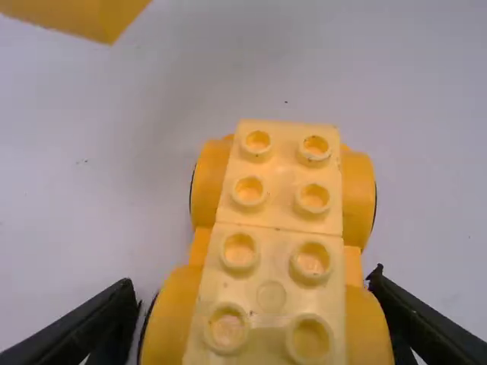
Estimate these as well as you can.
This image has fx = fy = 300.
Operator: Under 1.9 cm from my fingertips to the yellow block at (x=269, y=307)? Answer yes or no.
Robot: No
